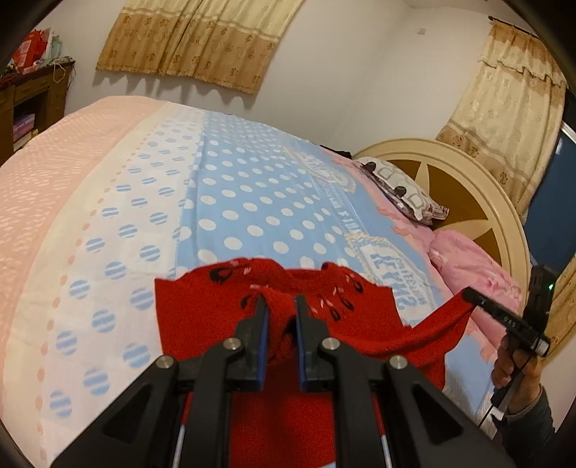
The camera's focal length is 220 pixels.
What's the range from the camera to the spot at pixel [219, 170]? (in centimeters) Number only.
51.8
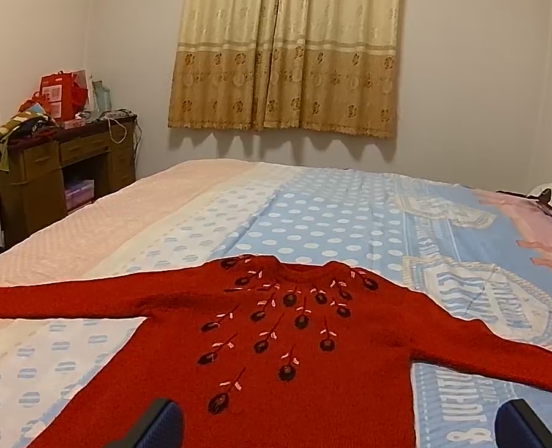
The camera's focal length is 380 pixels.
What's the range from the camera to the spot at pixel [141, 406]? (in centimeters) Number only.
34.3
